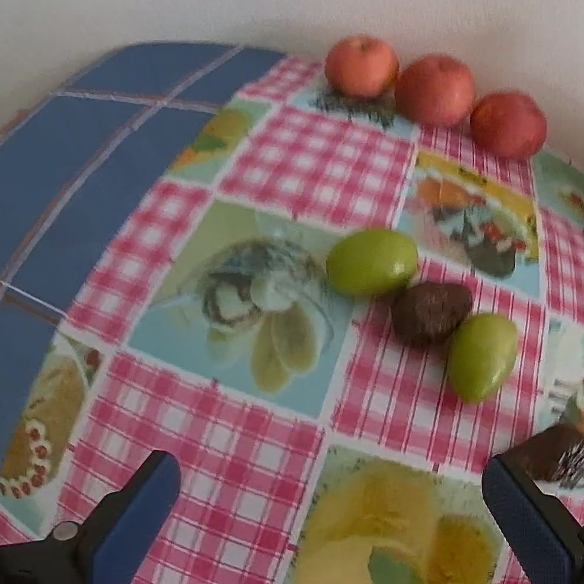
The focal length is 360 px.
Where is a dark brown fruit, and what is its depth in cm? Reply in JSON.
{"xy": [428, 313], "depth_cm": 18.1}
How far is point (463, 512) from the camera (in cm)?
17.3
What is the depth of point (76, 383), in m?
0.169
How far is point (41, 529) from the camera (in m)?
0.134
